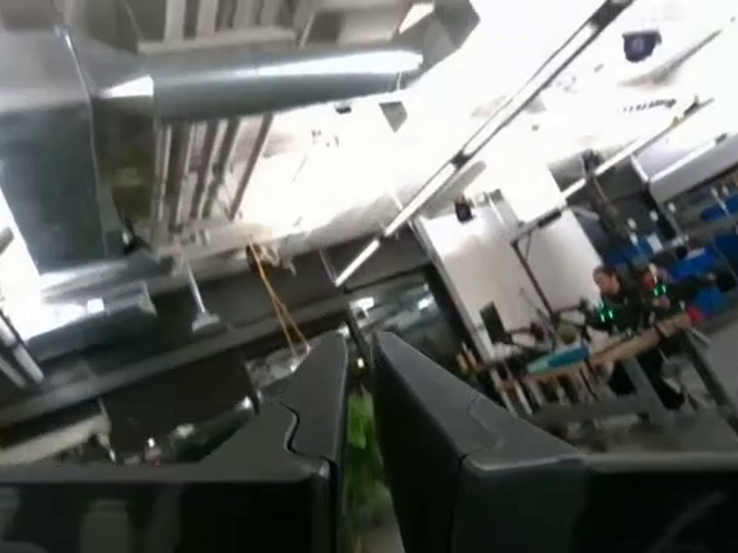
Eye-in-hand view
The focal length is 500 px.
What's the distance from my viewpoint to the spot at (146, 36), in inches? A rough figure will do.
76 inches, roughly.

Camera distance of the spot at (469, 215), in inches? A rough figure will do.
I'd estimate 206 inches.

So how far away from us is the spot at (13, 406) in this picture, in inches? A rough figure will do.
Roughly 148 inches.

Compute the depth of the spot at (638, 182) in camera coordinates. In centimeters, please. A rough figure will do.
Close to 561 centimeters.

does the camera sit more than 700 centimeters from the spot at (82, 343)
No

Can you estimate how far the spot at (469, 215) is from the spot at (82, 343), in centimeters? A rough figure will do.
About 385 centimeters apart.

